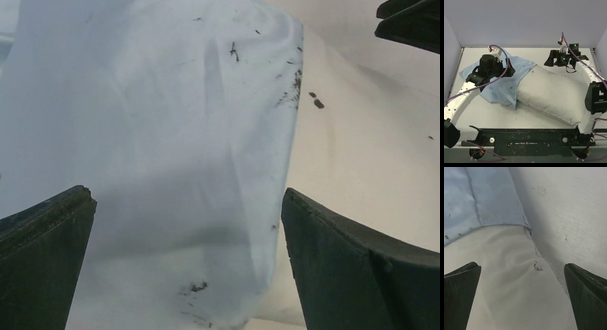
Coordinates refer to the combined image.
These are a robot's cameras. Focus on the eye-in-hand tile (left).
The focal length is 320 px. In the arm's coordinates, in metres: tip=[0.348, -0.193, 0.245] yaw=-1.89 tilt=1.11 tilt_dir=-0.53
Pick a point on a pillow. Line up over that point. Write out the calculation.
Pillow: pixel (400, 168)
Going straight down, the gripper lands at: (153, 199)
Error right in the image ≈ 0.215 m
Error up in the image ≈ 0.031 m
Image right, in the arm's axes = (cos(yaw), sin(yaw)) = (cos(-1.89), sin(-1.89)) = (-0.314, -0.949)
Image up, in the arm's axes = (-sin(yaw), cos(yaw)) = (0.949, -0.314)
Move = error right × image right + error up × image up = 0.215 × (-0.314, -0.949) + 0.031 × (0.949, -0.314) = (-0.038, -0.214) m
Goal = tip + move = (0.348, -0.193) + (-0.038, -0.214) = (0.310, -0.407) m
Length of the move = √((-0.038)² + (-0.214)²) = 0.217 m
Lined up already (within 0.02 m)? 0.217 ≥ 0.02, so no
